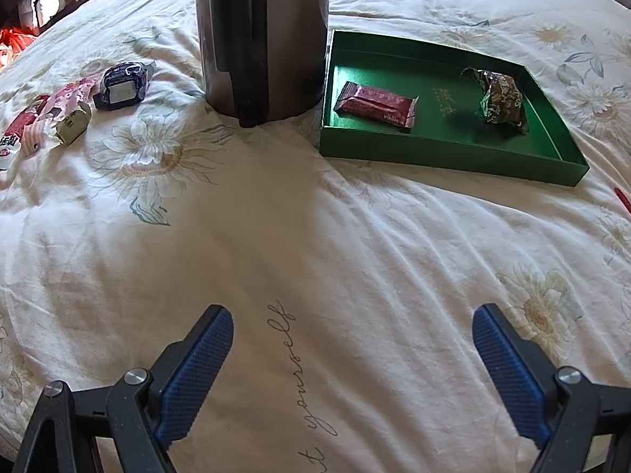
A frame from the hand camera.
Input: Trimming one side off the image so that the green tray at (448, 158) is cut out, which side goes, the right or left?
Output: right
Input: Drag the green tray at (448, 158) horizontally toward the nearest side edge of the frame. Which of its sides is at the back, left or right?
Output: left
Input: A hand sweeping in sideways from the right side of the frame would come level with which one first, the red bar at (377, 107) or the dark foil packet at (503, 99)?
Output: the dark foil packet
